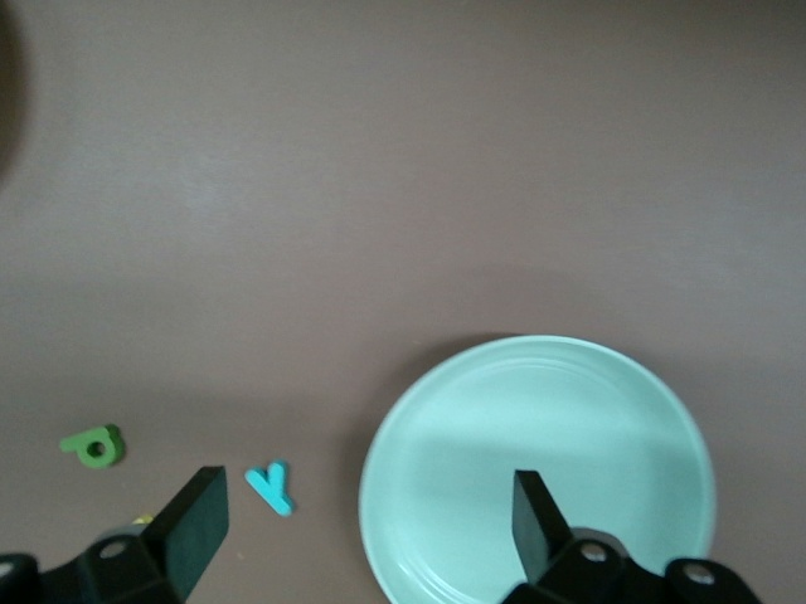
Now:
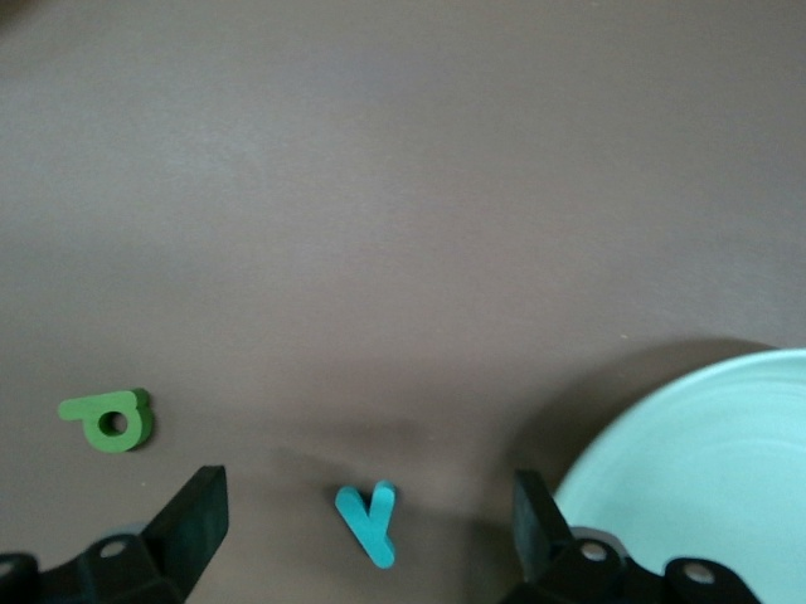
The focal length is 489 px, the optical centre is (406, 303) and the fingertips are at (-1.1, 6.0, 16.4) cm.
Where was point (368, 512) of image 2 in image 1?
[267, 480]
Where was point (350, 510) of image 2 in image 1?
[256, 480]
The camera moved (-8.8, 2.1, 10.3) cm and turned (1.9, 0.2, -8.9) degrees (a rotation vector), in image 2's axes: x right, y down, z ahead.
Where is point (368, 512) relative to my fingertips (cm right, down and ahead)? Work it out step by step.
In image 1: (267, 480)
Lens distortion: small
With the camera's turn undone = (267, 480) rotated by (-1.9, -0.2, 8.9) degrees = (236, 474)
Shift in x = 236 - 368 = -132 px
Pixels from centre = 236 - 406 = -170 px
Depth = (focal length · move right - pixels from centre · move ahead) / shift = (489 · (-8.8) - (-170) · 10.3) / (-132) = (-4303.2 - (-1751)) / (-132) = -2552.2 / (-132) = 19.3 cm
Right of the camera = (x - centre x) · depth / focal length = (368 - 406) · 19.3 / 489 = -1.5 cm
Down from the camera = (y - centre y) · depth / focal length = (512 - 303) · 19.3 / 489 = 8.2 cm
Offset = (right, down, depth) - fingertips = (-1.5, 8.2, 19.3) - (-1.1, 6.0, 16.4) = (-0.4, 2.2, 2.9) cm
Between the fingers? no
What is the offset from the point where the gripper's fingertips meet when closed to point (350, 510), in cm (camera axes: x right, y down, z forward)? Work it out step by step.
In image 1: (256, 480)
Lens distortion: small
With the camera's turn undone = (256, 480) rotated by (-1.9, -0.2, 8.9) degrees = (225, 473)
Shift in x = 225 - 350 = -125 px
Pixels from centre = 225 - 406 = -181 px
Depth = (focal length · move right - pixels from centre · move ahead) / shift = (489 · (-8.8) - (-181) · 10.3) / (-125) = (-4303.2 - (-1864.3)) / (-125) = -2438.9 / (-125) = 19.5 cm
Right of the camera = (x - centre x) · depth / focal length = (350 - 406) · 19.5 / 489 = -2.2 cm
Down from the camera = (y - centre y) · depth / focal length = (510 - 303) · 19.5 / 489 = 8.3 cm
Offset = (right, down, depth) - fingertips = (-2.2, 8.3, 19.5) - (-1.1, 6.0, 16.4) = (-1.1, 2.3, 3.1) cm
Between the fingers? no
